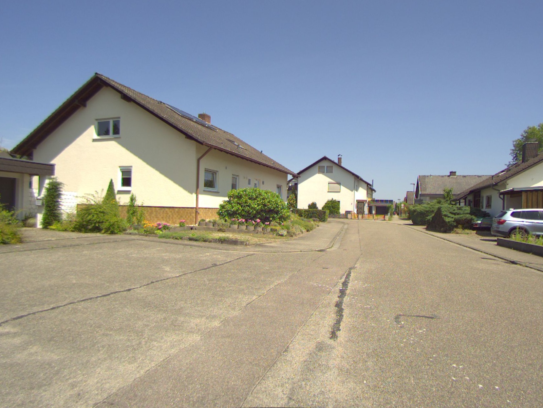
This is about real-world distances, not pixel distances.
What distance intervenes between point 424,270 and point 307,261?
9.07ft

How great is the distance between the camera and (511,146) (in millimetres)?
70347

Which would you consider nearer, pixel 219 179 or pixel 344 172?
pixel 219 179

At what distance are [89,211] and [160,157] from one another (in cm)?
457

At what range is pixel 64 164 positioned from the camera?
20207 mm

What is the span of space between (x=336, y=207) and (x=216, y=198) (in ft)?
114

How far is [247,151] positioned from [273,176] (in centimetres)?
572

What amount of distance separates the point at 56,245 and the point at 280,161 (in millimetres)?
22201

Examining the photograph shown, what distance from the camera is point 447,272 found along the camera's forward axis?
24.2 feet

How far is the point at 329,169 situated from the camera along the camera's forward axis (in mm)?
53694

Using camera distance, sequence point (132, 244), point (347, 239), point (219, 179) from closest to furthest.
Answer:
point (132, 244) → point (347, 239) → point (219, 179)

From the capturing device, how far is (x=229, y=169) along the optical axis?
20275 millimetres

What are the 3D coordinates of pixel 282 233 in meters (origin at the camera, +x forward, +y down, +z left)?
(15.20, 1.30, -0.51)

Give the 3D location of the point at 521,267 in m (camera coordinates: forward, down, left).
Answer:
(8.62, 1.60, -6.54)

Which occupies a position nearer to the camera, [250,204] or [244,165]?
[250,204]

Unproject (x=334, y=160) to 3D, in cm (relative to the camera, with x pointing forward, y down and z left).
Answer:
(5342, -660, -1007)

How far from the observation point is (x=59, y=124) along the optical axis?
20.4 m

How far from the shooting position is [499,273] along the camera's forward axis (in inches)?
300

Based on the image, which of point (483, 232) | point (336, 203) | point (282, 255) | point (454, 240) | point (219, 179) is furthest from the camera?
point (336, 203)

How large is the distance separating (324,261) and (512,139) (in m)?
78.9

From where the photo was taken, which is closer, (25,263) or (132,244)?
(25,263)

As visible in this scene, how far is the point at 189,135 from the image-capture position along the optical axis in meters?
17.0

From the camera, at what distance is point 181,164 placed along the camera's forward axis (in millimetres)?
17123
